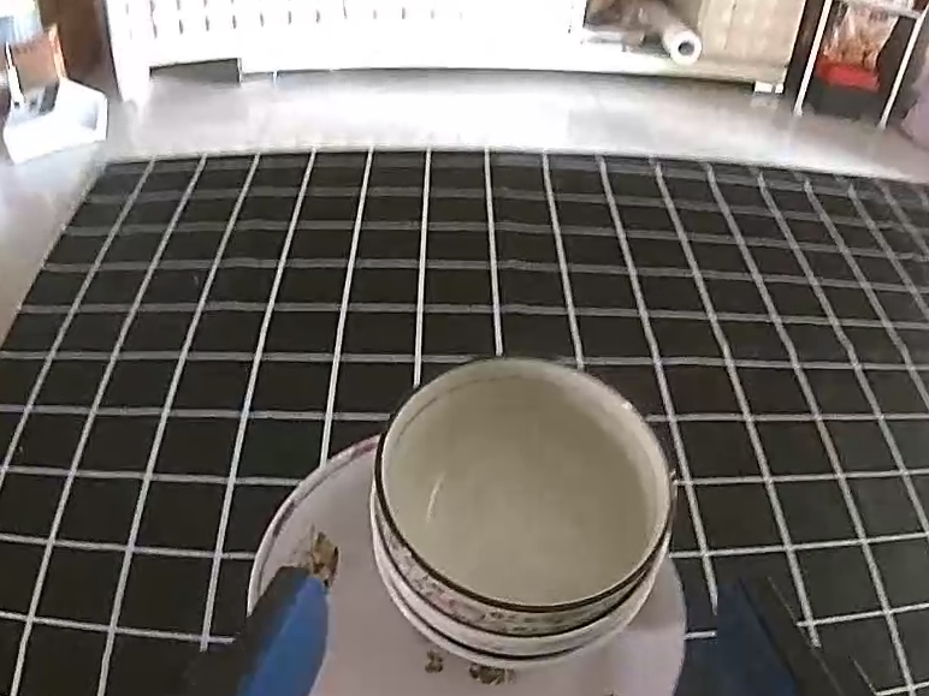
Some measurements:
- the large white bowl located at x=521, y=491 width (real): 10cm.
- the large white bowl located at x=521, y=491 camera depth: 26cm.
